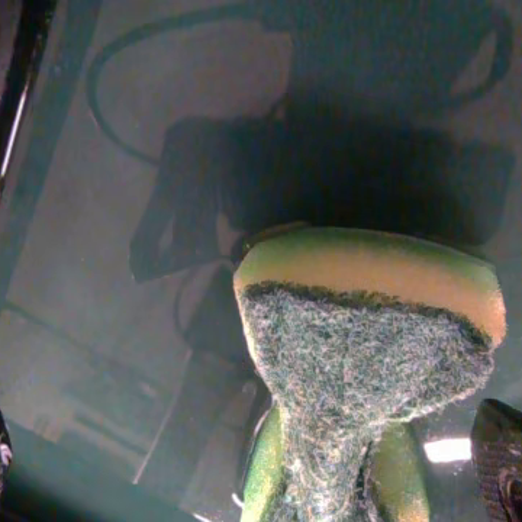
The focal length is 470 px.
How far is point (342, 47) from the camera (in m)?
0.093
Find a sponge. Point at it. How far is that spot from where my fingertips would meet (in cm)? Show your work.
Where the fingertips would meet: at (238, 428), depth ~ 9.5 cm
Sponge: at (373, 305), depth ~ 8.9 cm
Ahead = object depth - fingertip depth = 8.9 - 9.5 = -0.6 cm
Right of the fingertips ~ 2.5 cm
Down from the fingertips ~ -2.6 cm
Distance = sqrt(ahead**2 + right**2 + down**2) = sqrt((-0.6)**2 + 2.5**2 + (-2.6)**2) = 3.7 cm
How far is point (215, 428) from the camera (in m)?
0.145
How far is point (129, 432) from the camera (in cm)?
15.2
